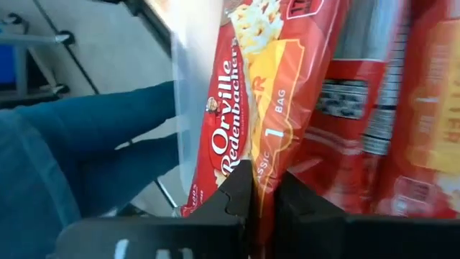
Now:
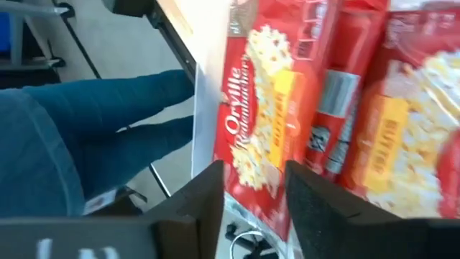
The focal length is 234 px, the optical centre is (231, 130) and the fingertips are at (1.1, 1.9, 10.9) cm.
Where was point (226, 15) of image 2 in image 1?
out of view
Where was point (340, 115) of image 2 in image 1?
[379, 59]
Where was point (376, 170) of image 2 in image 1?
[453, 140]
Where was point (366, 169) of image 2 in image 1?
[432, 141]
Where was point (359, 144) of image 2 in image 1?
[414, 106]
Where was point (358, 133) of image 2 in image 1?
[410, 90]
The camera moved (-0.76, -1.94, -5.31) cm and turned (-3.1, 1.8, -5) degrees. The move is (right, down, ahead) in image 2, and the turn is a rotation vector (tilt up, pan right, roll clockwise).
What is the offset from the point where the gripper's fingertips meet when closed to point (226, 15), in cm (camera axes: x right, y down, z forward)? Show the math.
Match in image 1: out of view, so can't triangulate
Depth by eye ≈ 17.8 cm
Right of the camera = (x − centre x) × depth ÷ focal length = (226 − 231) × 17.8 ÷ 234 = -0.4 cm
Down from the camera = (y − centre y) × depth ÷ focal length = (15 − 130) × 17.8 ÷ 234 = -8.7 cm
Offset = (right, down, depth) − fingertips = (-0.4, -8.7, 17.8) − (1.1, 1.9, 10.9) = (-1.5, -10.6, 6.9) cm
Is that point where the fingertips would close? no
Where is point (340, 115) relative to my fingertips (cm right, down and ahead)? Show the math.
Match in image 1: (379, 59)
Lens distortion: small
Without the rotation = (379, 59) rotated by (3.1, -1.8, 5) degrees = (377, 59)
Parallax in y = 59 − 115 = -56 px
Pixels from centre = 59 − 130 = -71 px
Depth = (focal length × move down − pixels from centre × move ahead) ÷ parallax = (234 × (-1.94) − (-71) × (-5.31)) ÷ (-56) = (-453.96 − 377.01) ÷ (-56) = -830.97 ÷ (-56) = 14.8 cm
Right of the camera = (x − centre x) × depth ÷ focal length = (340 − 231) × 14.8 ÷ 234 = 6.9 cm
Down from the camera = (y − centre y) × depth ÷ focal length = (115 − 130) × 14.8 ÷ 234 = -0.9 cm
Offset = (right, down, depth) − fingertips = (6.9, -0.9, 14.8) − (1.1, 1.9, 10.9) = (5.8, -2.8, 3.9) cm
Is that point where the fingertips would close? no
